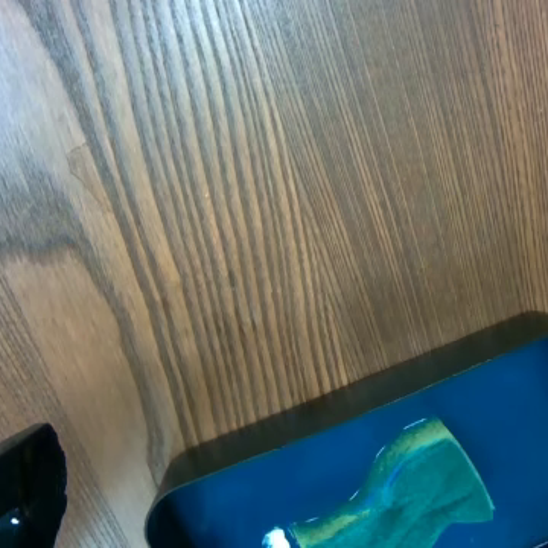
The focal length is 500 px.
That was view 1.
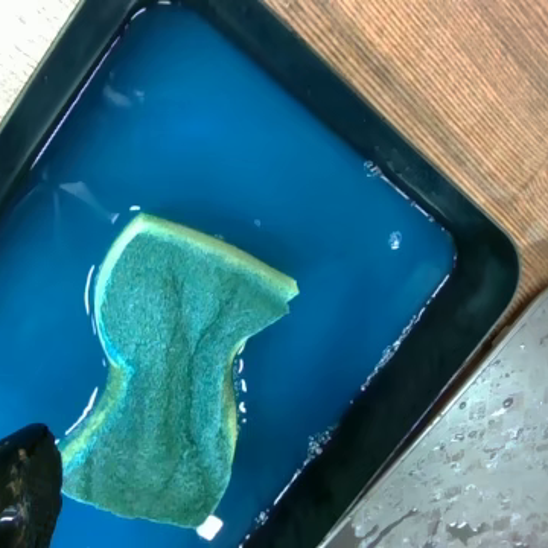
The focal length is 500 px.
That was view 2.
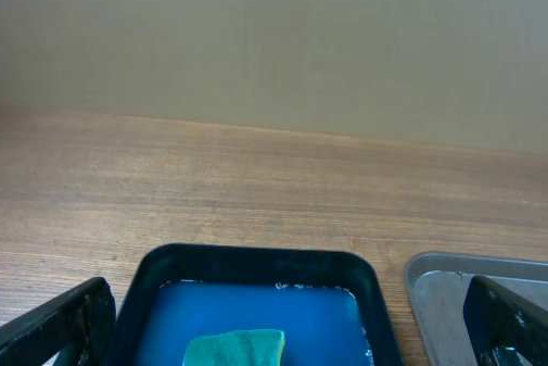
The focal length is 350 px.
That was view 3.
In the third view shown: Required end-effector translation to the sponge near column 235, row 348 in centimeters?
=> left by 3.4, down by 13.0, forward by 8.2
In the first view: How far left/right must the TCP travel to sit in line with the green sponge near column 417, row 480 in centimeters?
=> right by 6.0
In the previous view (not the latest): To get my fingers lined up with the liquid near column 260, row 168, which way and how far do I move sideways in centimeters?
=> left by 1.8
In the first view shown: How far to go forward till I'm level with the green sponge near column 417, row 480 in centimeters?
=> 12.6
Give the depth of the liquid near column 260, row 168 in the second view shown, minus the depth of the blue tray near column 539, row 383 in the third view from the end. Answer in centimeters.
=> -11.4
